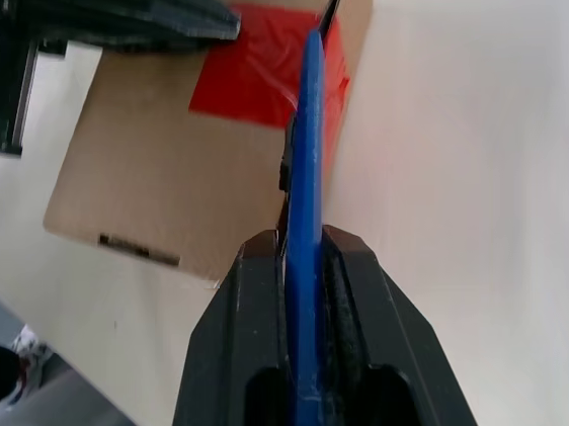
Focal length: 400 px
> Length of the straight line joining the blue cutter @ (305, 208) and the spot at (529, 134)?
As the crow flies, the blue cutter @ (305, 208) to the spot at (529, 134) is 13.9 cm.
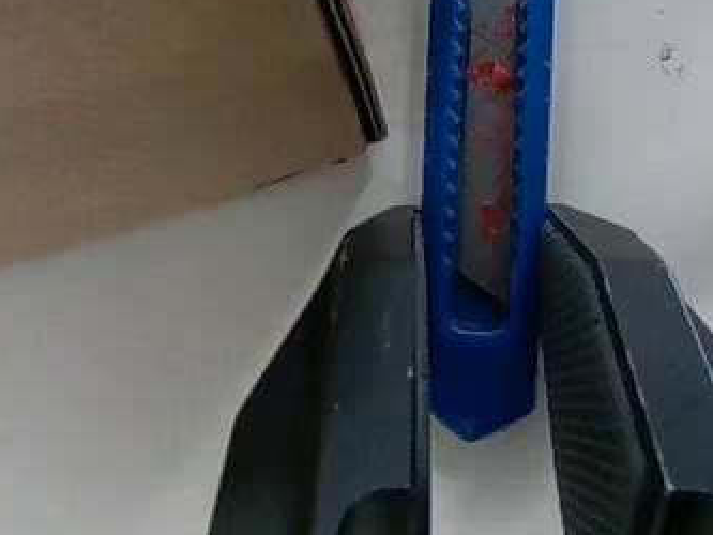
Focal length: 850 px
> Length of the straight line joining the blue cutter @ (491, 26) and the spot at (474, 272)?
As the crow flies, the blue cutter @ (491, 26) to the spot at (474, 272) is 3.2 cm.
